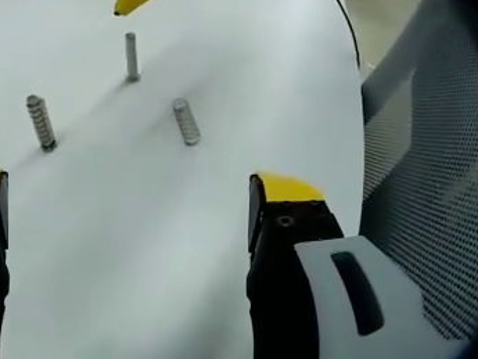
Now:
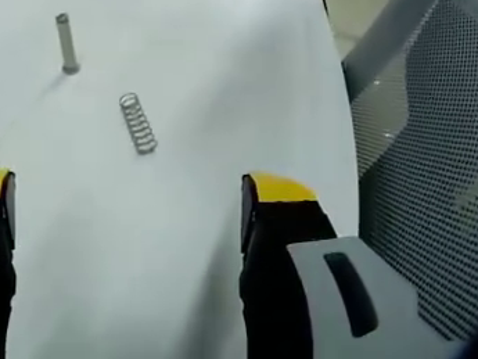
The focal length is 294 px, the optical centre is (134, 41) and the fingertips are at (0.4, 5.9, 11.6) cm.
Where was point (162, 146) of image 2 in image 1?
[207, 144]
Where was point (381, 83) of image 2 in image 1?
[392, 105]
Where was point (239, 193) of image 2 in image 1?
[248, 192]
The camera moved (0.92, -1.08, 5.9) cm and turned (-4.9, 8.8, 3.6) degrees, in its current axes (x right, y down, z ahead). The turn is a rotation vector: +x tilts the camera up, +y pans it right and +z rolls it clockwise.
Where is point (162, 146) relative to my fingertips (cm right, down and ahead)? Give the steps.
Match in image 1: (207, 144)
Lens distortion: small
Corrected for the turn = (207, 144) rotated by (4.9, -8.8, -3.6) degrees = (164, 111)
Parallax in y = 111 - 146 = -35 px
Pixels from centre = 111 - 41 = 70 px
Depth = (focal length * move down - pixels from centre * move ahead) / parallax = (294 * (-1.08) - 70 * 5.9) / (-35) = (-317.52 - 413) / (-35) = -730.52 / (-35) = 20.9 cm
Right of the camera ≈ 2.1 cm
Down from the camera ≈ 7.8 cm
Offset = (right, down, depth) - fingertips = (2.1, 7.8, 20.9) - (0.4, 5.9, 11.6) = (1.7, 1.9, 9.3) cm
Is that point where the fingertips would close? no
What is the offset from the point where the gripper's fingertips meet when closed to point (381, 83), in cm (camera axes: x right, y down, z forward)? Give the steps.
Match in image 1: (392, 105)
Lens distortion: too large to triangulate
Depth ≈ 21.7 cm
Right of the camera ≈ 25.1 cm
Down from the camera ≈ 4.3 cm
Offset = (right, down, depth) - fingertips = (25.1, 4.3, 21.7) - (0.4, 5.9, 11.6) = (24.7, -1.6, 10.1) cm
Is that point where the fingertips would close? no
